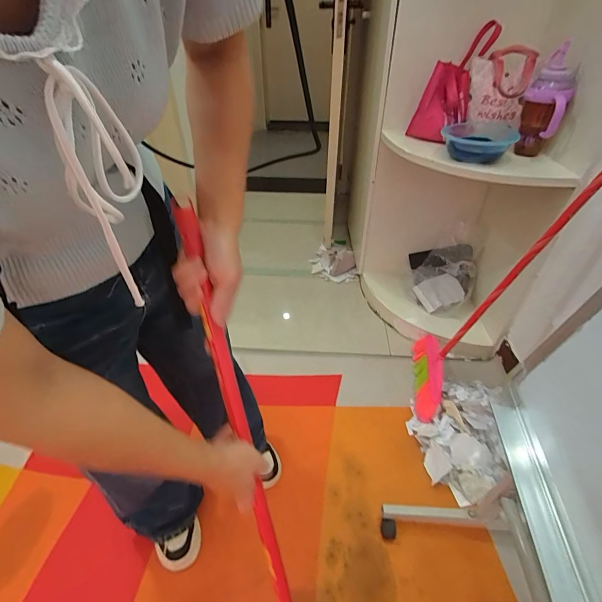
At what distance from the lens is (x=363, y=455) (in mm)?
1022

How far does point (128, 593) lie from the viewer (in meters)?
0.788

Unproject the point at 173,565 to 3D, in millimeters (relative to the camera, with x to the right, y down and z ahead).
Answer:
(-296, 614, 803)

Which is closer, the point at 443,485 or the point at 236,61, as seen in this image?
the point at 236,61

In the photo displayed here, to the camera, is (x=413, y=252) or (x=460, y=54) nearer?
(x=460, y=54)

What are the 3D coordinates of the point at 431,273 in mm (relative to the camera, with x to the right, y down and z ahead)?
(528, -113, 1395)

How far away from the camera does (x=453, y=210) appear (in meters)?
1.410

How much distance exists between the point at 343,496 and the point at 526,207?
1092mm

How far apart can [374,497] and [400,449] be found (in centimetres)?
18.3

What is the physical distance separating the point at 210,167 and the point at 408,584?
0.976 m

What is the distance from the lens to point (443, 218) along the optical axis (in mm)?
1424

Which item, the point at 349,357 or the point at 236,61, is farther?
the point at 349,357

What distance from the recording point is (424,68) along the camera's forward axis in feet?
3.562

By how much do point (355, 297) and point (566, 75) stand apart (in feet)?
3.360

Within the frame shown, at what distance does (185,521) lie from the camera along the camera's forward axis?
0.822 metres

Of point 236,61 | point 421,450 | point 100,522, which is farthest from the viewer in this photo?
point 421,450

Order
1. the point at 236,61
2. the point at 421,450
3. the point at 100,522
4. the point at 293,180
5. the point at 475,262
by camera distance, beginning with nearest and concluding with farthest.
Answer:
the point at 236,61
the point at 100,522
the point at 421,450
the point at 475,262
the point at 293,180

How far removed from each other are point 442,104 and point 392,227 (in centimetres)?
52.7

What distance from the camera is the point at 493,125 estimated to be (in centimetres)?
106.7

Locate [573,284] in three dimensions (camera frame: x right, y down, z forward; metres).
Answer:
(0.718, -0.043, 0.911)

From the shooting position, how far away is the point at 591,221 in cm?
87.1

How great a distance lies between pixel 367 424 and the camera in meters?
1.117

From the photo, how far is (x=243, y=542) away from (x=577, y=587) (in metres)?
0.721
